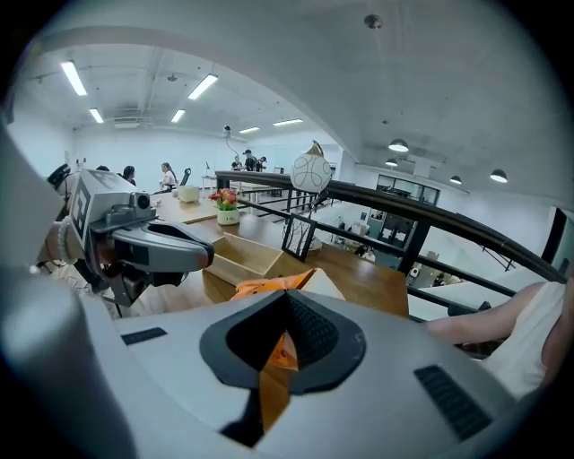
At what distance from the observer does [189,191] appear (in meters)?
0.954

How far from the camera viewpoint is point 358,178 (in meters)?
5.965

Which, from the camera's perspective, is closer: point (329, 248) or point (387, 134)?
point (329, 248)

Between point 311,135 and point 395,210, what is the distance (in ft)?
17.008

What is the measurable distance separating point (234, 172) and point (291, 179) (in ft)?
2.585

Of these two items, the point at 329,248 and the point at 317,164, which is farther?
the point at 329,248

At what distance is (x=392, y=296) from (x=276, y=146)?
19.253 ft

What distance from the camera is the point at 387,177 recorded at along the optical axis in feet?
17.762

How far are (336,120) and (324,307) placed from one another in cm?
361.4

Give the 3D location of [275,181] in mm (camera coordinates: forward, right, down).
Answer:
(791, -74, -265)

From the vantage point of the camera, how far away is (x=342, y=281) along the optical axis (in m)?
0.392

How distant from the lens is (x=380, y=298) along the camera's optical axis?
1.058 feet

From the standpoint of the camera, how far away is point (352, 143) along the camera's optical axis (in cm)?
389.3

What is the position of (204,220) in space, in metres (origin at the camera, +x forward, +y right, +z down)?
(0.722, -0.486, -0.028)

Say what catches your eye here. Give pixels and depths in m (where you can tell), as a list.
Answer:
- holder (241, 255): 0.436 m
- pack (268, 285)

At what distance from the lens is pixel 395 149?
268.2cm

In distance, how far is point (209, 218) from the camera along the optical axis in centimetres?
76.4

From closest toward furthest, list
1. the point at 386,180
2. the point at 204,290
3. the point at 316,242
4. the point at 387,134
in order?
1. the point at 204,290
2. the point at 316,242
3. the point at 387,134
4. the point at 386,180
